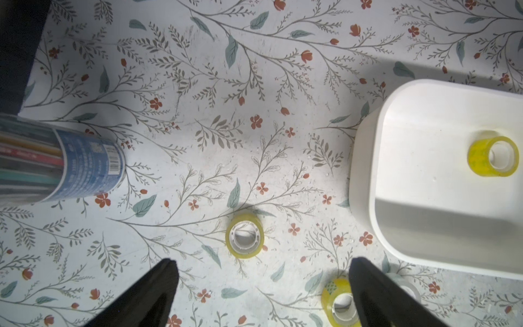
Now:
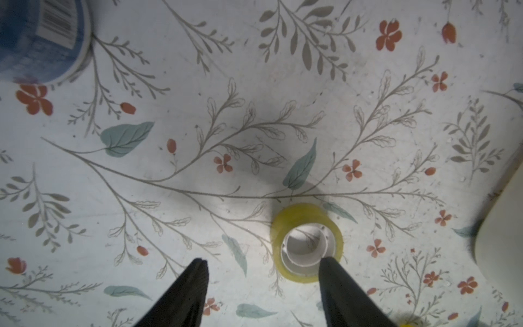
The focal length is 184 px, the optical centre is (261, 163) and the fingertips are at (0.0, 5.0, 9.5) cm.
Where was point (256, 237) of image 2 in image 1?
[221, 241]
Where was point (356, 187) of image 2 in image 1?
[268, 197]
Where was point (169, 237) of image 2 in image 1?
[173, 254]
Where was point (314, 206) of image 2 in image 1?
[247, 214]
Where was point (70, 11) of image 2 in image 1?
[117, 160]
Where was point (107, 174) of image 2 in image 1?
[137, 227]
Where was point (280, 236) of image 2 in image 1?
[227, 233]
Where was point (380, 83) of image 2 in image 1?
[260, 142]
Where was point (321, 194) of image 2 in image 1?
[249, 206]
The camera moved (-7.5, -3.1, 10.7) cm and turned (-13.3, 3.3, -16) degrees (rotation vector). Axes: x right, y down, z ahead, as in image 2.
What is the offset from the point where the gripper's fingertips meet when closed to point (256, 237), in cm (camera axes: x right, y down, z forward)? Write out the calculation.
In image 1: (221, 241)
Lens distortion: small
Without the rotation = (221, 241) rotated by (13.3, -3.3, 16) degrees = (199, 181)
Shift in x = 199 - 256 = -57 px
Pixels from centre = 199 - 261 = -62 px
Depth = (focal length * move right - pixels from centre * move ahead) / shift = (184 * (-7.5) - (-62) * 10.7) / (-57) = (-1380 - (-663.4)) / (-57) = -716.6 / (-57) = 12.6 cm
Right of the camera ~ -0.3 cm
Down from the camera ~ 4.8 cm
Offset = (right, down, depth) - fingertips = (-0.3, 4.8, 12.6) - (0.0, 5.0, 9.5) = (-0.3, -0.2, 3.1) cm
Between the fingers? no
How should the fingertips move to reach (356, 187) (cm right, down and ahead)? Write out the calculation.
In image 1: (268, 197)
Lens distortion: small
Without the rotation = (268, 197) rotated by (13.3, -3.3, 16) degrees = (254, 154)
Shift in x = 254 - 356 = -102 px
Pixels from centre = 254 - 261 = -7 px
Depth = (focal length * move right - pixels from centre * move ahead) / shift = (184 * (-7.5) - (-7) * 10.7) / (-102) = (-1380 - (-74.9)) / (-102) = -1305.1 / (-102) = 12.8 cm
Right of the camera = (x - centre x) * depth / focal length = (356 - 261) * 12.8 / 184 = 6.6 cm
Down from the camera = (y - centre y) * depth / focal length = (187 - 163) * 12.8 / 184 = 1.7 cm
Offset = (right, down, depth) - fingertips = (6.6, 1.7, 12.8) - (0.0, 5.0, 9.5) = (6.6, -3.3, 3.3) cm
Between the fingers? no
